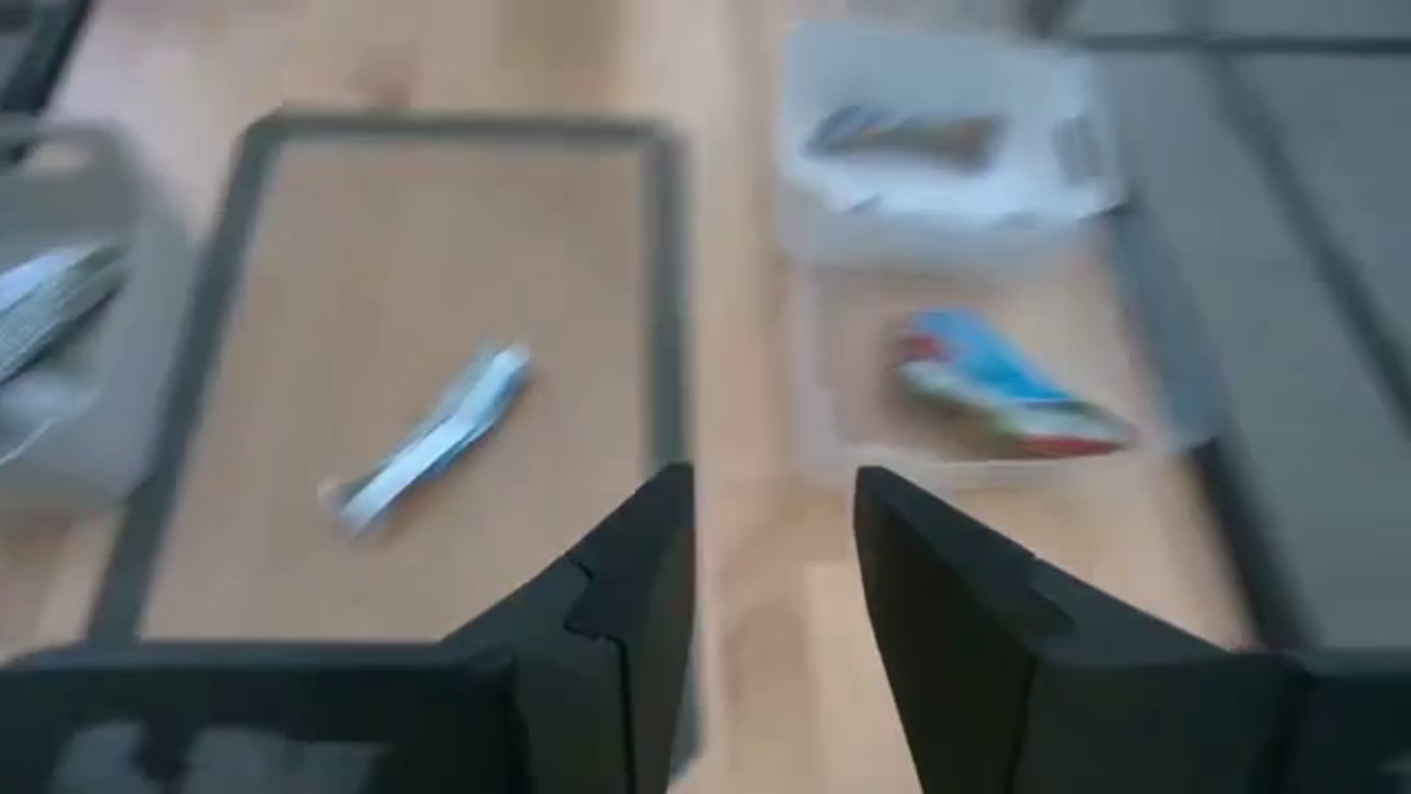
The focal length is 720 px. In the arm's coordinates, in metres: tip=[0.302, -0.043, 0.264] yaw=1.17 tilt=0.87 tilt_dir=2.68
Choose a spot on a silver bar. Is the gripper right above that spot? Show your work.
Silver bar: at (431, 442)
Spot straight below the gripper: (679, 707)
Gap right in the image ~ -0.140 m
Gap up in the image ~ 0.128 m
Image right, in the arm's axes = (cos(yaw), sin(yaw)) = (cos(1.17), sin(1.17)) = (0.390, 0.921)
Image up, in the arm's axes = (-sin(yaw), cos(yaw)) = (-0.921, 0.390)
Move = gap right * image right + gap up * image up = -0.140 * (0.390, 0.921) + 0.128 * (-0.921, 0.390) = (-0.172, -0.079) m
Goal = tip + move = (0.302, -0.043) + (-0.172, -0.079) = (0.130, -0.122) m
Length of the move = sqrt((-0.172)**2 + (-0.079)**2) = 0.189 m
Lined up (within 0.02 m)? 0.189 >= 0.02, so no
